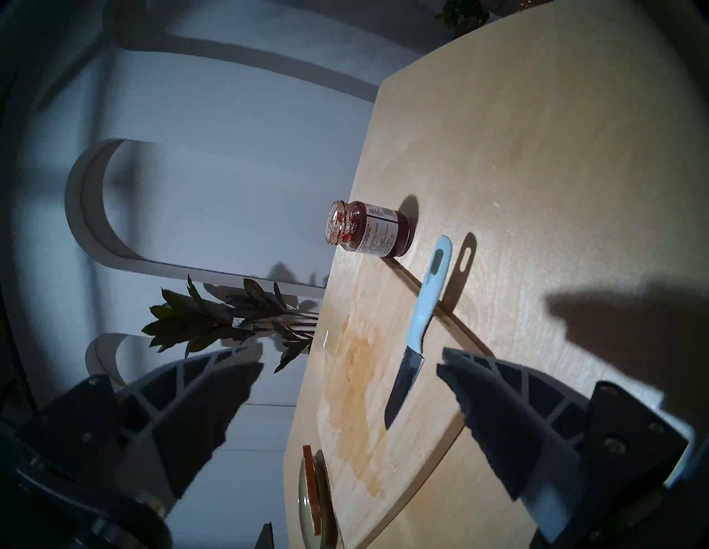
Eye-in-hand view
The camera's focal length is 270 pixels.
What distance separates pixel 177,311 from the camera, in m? 1.476
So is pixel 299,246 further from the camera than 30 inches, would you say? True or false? True.
